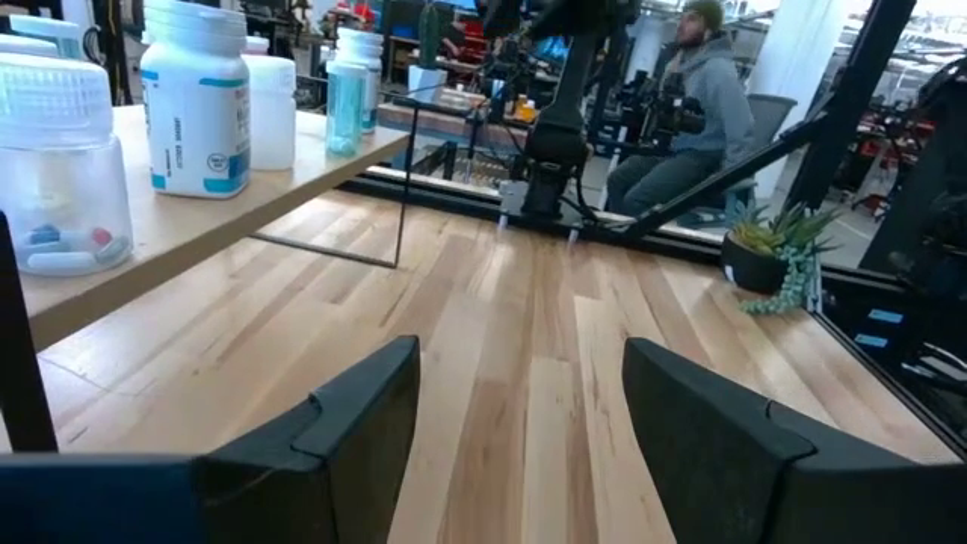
What is the lateral distance, with direction, from the gripper tips to the white cylinder at pixel x=192, y=65?
Options: 5.3in left | 5.3in right
5.3in left
Up or down, and how much, to bring the fingers in line with the white cylinder at pixel x=192, y=65 in the wrist camera picture?
Options: 2.7in down | 2.7in up
2.7in up
How far is the white cylinder at pixel x=192, y=65 beyond where the jaws currently end, along the gripper axis?
Options: 0.7in | 4.9in | 1.3in | 2.5in
4.9in
